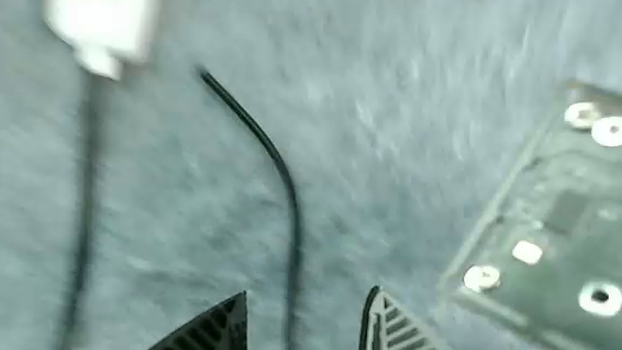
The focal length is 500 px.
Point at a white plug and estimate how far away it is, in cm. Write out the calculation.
Location: (102, 12)
Edge pixels: (48, 25), (155, 25)
Apparent span = 155 − 48 = 107 px
Actual span ≈ 3.7 cm
Depth = focal length × actual span / apparent span = 500 × 3.7 / 107 = 17.3 cm
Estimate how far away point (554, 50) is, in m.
0.172
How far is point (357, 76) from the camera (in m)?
0.174
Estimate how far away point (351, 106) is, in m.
0.176
